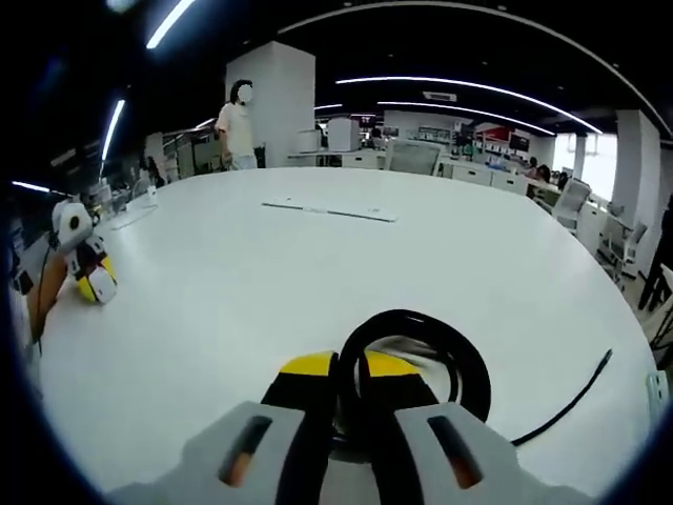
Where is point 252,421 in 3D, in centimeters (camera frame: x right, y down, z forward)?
(-3.1, 5.4, 5.2)

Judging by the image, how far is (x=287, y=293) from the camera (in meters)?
0.196

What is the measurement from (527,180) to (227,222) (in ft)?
8.367

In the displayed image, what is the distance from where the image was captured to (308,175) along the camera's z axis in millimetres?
822

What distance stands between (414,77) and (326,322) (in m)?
5.139

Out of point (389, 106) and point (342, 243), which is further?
point (389, 106)

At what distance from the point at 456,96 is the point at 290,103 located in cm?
416.0

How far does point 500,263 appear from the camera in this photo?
236 millimetres

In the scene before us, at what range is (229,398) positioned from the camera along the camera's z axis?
0.331 feet

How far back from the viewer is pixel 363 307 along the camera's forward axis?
18.0cm

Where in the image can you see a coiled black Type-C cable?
[463, 368]

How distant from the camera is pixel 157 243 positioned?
303mm

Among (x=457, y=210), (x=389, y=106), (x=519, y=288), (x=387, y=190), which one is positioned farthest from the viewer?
(x=389, y=106)

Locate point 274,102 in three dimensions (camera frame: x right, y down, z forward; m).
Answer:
(-0.973, -2.040, 2.326)

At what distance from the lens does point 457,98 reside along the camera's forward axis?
397.4 centimetres

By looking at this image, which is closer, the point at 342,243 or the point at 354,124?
the point at 342,243

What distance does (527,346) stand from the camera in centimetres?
12.4

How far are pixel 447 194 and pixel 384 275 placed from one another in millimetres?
461
